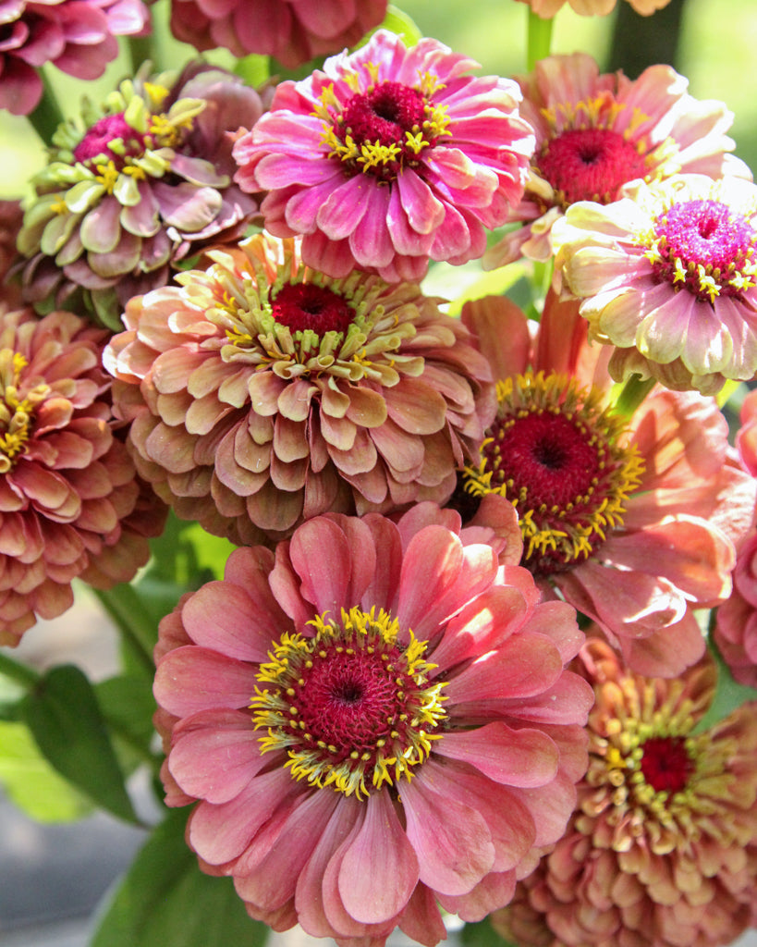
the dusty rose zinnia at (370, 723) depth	261 mm.
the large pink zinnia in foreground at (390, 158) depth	260 mm.
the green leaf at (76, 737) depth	334 mm.
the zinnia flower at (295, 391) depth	258 mm.
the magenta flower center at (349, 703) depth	263 mm.
